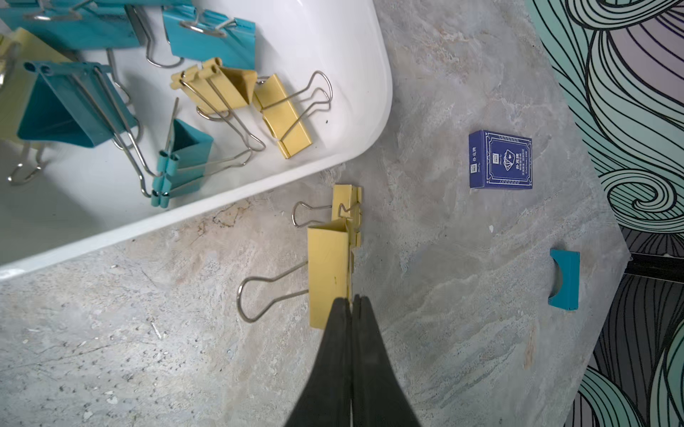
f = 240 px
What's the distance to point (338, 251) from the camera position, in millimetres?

About 115 millimetres.

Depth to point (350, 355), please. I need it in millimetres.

About 68 millimetres.

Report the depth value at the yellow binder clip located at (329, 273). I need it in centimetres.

About 11.7 centimetres.

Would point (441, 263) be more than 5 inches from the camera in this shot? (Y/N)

Y.

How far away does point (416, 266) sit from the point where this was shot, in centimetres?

About 24.7 centimetres.

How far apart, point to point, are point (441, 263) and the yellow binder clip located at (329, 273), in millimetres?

About 185 millimetres.

